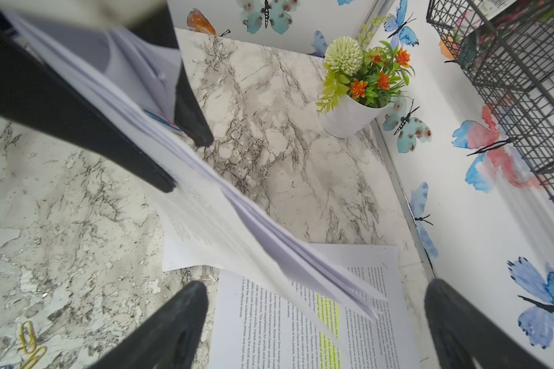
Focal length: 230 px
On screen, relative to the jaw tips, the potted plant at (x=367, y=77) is higher.
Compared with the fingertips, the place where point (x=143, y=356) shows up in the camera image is lower.
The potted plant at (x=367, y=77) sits 37 centimeters from the gripper's fingertips.
